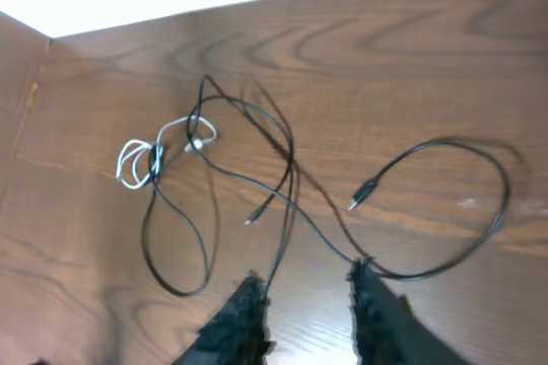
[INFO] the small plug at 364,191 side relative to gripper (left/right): right
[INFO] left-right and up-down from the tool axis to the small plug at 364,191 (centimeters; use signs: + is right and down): 8.3, 11.3
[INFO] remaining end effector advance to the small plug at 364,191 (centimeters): 30.1
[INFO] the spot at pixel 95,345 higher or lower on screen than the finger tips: lower
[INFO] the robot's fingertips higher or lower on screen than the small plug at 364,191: lower
